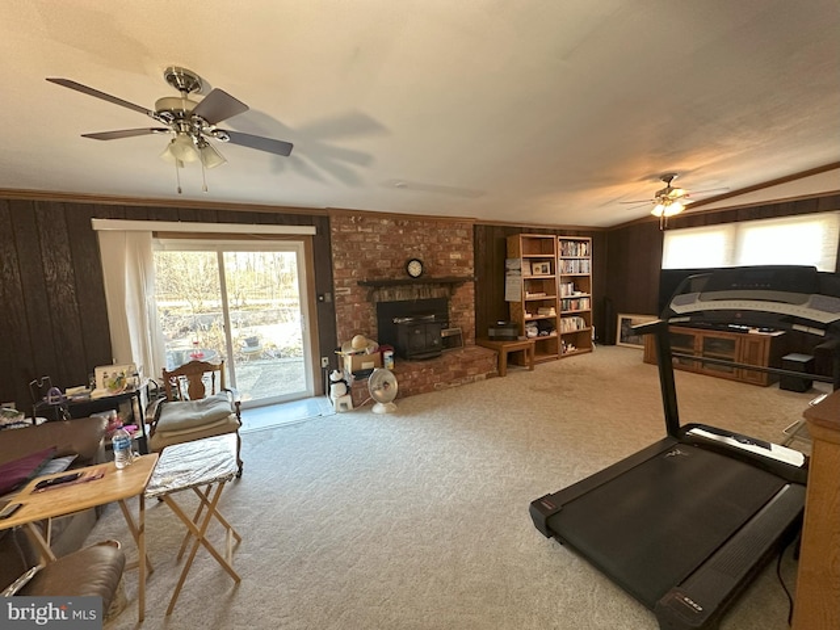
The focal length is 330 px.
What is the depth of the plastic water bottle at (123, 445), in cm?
160.7
